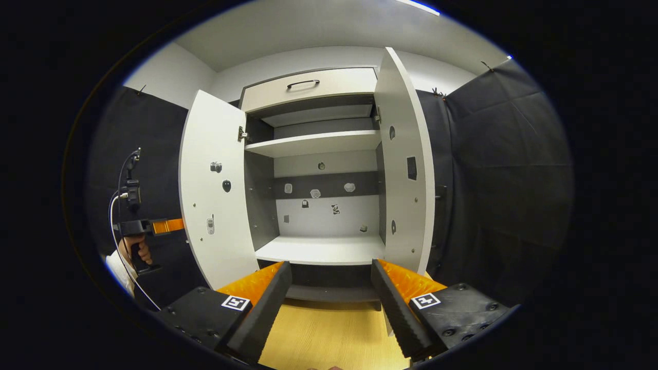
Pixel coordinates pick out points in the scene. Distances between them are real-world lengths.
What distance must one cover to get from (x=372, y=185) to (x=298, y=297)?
0.683 metres

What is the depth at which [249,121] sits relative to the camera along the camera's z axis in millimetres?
508

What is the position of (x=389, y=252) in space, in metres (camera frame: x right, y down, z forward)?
(0.166, 0.202, 0.408)

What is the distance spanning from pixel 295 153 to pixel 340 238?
1.560 feet

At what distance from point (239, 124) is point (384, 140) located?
18.15 inches

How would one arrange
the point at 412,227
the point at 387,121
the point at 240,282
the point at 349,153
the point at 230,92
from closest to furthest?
the point at 240,282
the point at 412,227
the point at 387,121
the point at 349,153
the point at 230,92

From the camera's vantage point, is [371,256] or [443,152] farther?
[443,152]

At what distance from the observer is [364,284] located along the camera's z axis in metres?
0.644

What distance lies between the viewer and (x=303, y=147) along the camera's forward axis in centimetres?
57.8

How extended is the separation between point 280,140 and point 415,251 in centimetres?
48.1

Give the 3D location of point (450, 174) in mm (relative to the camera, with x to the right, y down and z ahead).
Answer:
(771, -103, 849)

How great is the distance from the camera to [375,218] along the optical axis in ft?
2.472

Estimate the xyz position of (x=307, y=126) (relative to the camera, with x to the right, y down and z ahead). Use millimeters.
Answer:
(-108, -337, 719)

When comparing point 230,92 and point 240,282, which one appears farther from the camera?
point 230,92

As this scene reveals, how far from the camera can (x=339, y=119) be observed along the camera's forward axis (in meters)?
0.707

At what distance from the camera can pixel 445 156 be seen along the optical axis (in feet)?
2.782

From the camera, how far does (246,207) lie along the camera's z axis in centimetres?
51.3

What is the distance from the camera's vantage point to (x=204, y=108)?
28.5 cm

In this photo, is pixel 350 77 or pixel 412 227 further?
pixel 350 77

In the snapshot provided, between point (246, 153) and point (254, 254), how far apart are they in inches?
16.61

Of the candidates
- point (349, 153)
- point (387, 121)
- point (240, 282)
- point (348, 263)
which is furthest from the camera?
point (349, 153)

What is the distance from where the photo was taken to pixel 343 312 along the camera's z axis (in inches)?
21.68

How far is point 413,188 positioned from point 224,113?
1.754 feet
